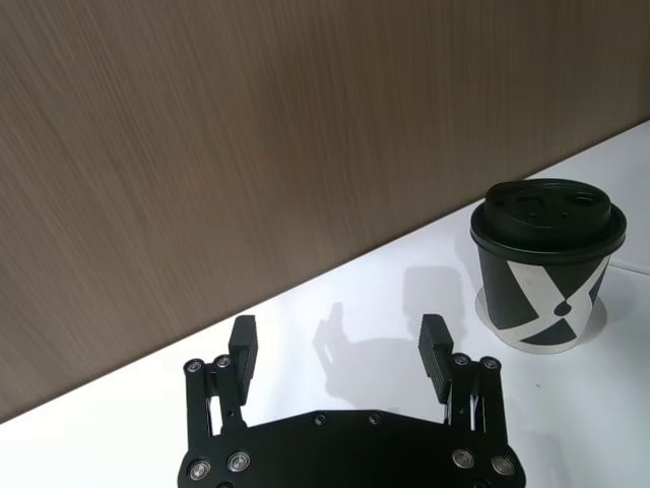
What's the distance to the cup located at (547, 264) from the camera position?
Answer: I'd say 22.6 cm.
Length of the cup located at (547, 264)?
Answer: I'd put the cup located at (547, 264) at 11.5 cm.
